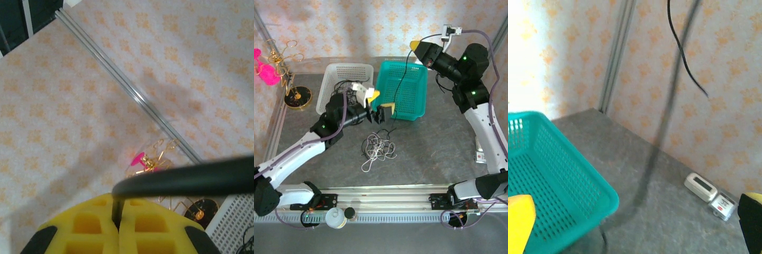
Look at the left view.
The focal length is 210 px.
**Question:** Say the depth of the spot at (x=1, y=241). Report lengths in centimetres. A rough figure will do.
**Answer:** 65 centimetres

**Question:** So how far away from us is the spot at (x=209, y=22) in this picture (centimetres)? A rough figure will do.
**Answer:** 46 centimetres

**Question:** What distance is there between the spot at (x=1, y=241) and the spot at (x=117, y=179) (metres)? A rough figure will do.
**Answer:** 0.44 metres

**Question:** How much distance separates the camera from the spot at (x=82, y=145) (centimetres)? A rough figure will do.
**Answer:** 78 centimetres

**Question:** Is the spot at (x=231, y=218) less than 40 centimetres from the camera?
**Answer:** no

